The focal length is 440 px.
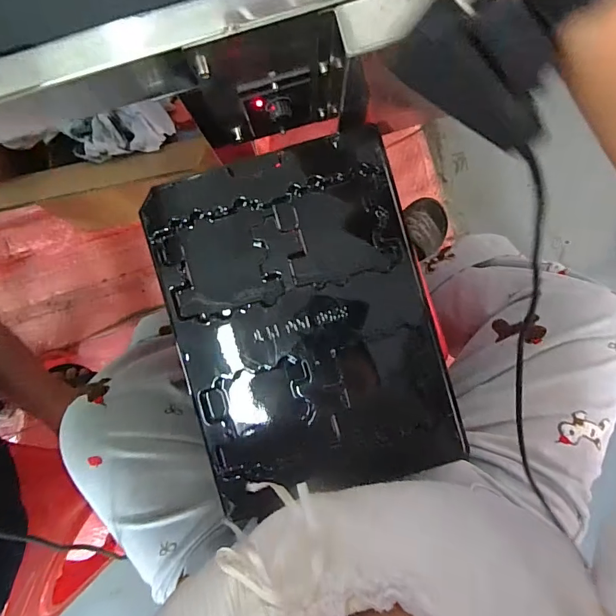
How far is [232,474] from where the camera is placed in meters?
0.370

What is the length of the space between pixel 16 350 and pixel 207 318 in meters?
0.563

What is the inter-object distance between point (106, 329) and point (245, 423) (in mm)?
792

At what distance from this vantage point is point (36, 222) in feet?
3.145

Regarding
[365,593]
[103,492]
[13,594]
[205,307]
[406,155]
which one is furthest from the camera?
[406,155]

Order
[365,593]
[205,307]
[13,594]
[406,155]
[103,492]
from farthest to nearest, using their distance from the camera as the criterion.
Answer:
[406,155], [13,594], [103,492], [205,307], [365,593]

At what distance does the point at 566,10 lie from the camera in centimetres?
14.8

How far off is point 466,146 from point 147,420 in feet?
3.043

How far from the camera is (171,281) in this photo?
0.372 m

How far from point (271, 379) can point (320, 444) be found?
7.0 centimetres

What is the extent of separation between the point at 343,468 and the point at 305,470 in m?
0.032

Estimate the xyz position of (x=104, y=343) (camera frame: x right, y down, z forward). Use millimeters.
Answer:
(-488, 84, 1042)

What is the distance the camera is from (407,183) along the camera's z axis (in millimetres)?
1037

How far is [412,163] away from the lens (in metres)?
1.033

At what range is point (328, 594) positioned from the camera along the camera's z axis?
21.8 cm

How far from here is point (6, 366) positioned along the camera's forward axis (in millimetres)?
744

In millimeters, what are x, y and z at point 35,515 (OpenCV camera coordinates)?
(-368, 279, 587)

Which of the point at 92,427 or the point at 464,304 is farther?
the point at 464,304

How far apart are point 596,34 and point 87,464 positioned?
1.761 ft

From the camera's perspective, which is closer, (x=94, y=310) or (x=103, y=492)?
(x=103, y=492)

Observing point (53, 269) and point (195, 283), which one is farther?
point (53, 269)

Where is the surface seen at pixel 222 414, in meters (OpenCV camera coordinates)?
(-0.073, 0.091, 0.372)

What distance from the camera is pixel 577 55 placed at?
158 mm
